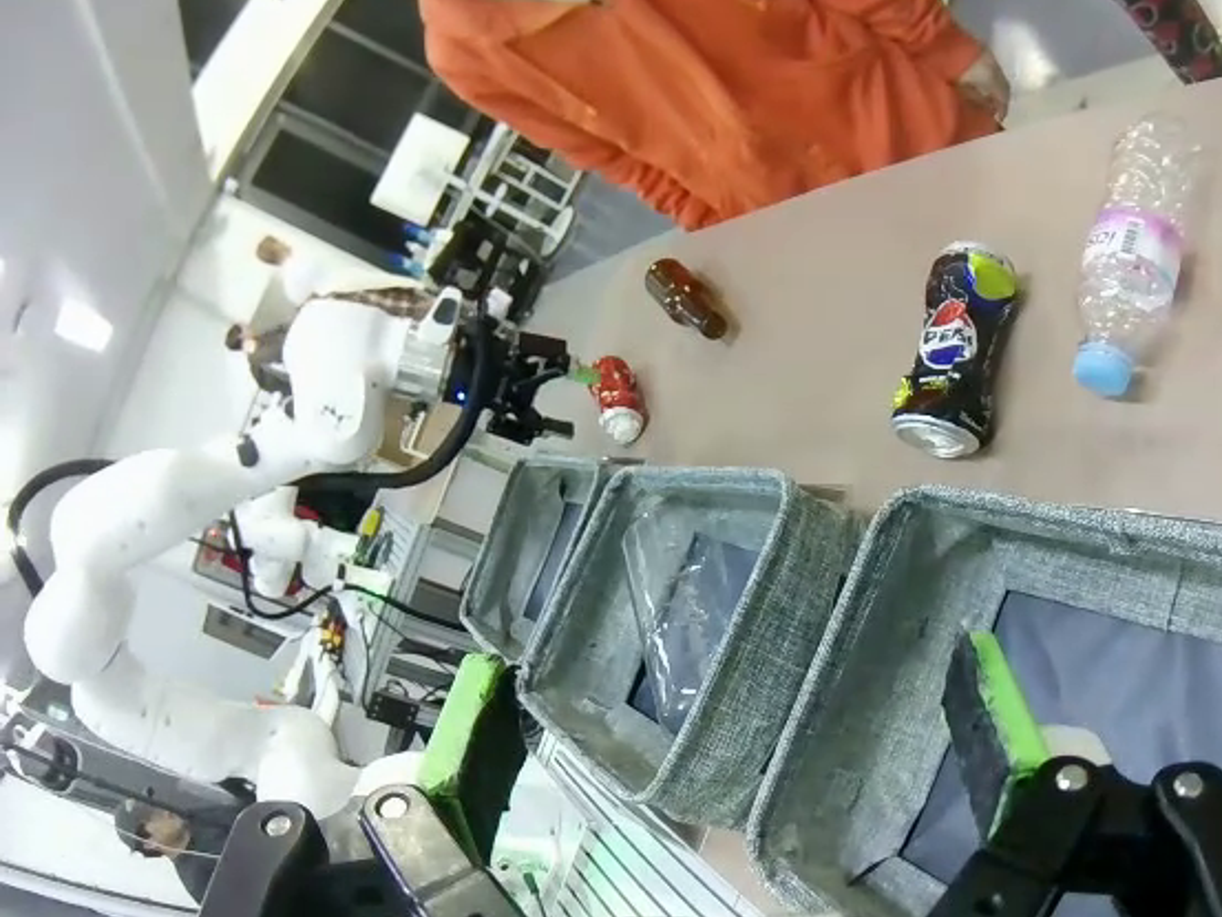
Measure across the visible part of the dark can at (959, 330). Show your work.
Real size: about 13.7 cm
Endpoints: (935, 457), (977, 244)
Size in pixels = sqrt((977 - 935)^2 + (457 - 244)^2) = 217 px
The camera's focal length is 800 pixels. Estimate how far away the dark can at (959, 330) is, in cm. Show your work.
Depth = focal length * real size / size in pixels = 800 * 13.7 / 217 = 50.5 cm
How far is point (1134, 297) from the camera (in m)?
0.377
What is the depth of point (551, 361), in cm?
87.3
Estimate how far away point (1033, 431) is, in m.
0.447
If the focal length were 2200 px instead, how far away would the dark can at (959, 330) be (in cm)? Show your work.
Depth = focal length * real size / size in pixels = 2200 * 13.7 / 217 = 138.9 cm
